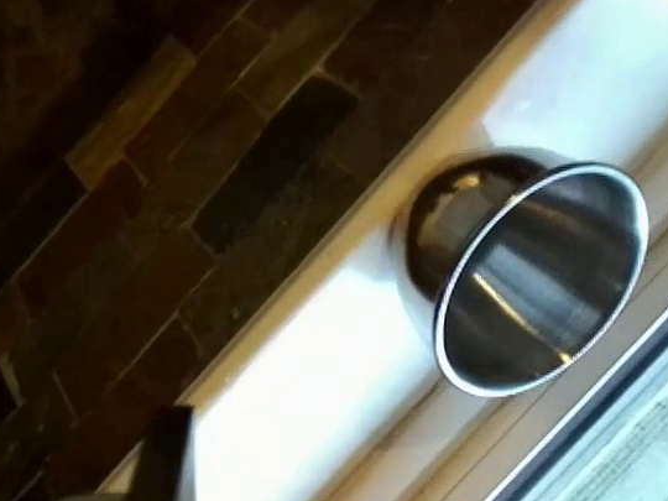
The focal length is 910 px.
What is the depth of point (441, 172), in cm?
32.7
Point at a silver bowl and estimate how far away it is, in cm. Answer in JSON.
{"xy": [492, 285], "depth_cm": 36.3}
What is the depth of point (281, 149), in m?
0.427
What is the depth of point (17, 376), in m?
0.480
